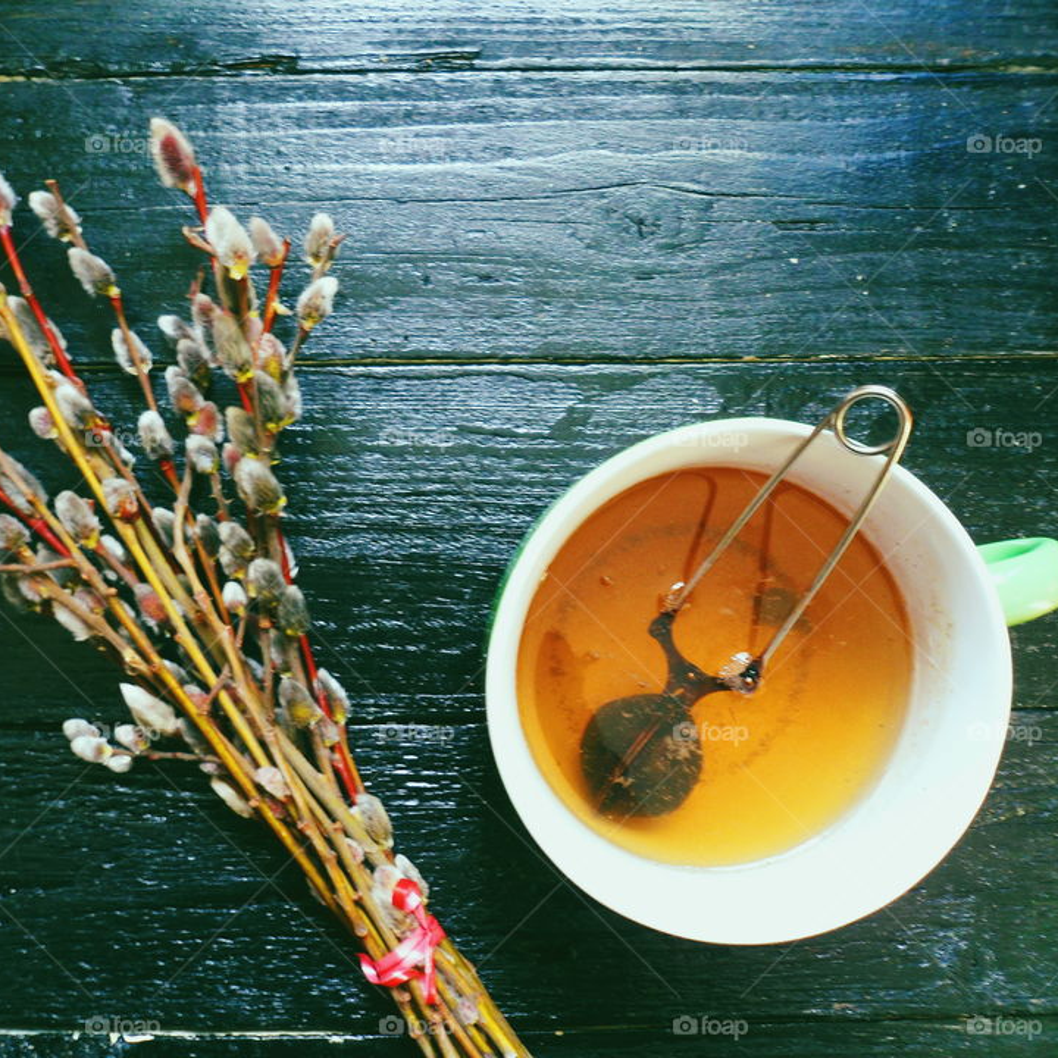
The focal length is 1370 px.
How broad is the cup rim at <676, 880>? 11.7 cm
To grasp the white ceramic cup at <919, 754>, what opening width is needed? 11.9 cm
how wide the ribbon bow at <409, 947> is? 2.4 cm
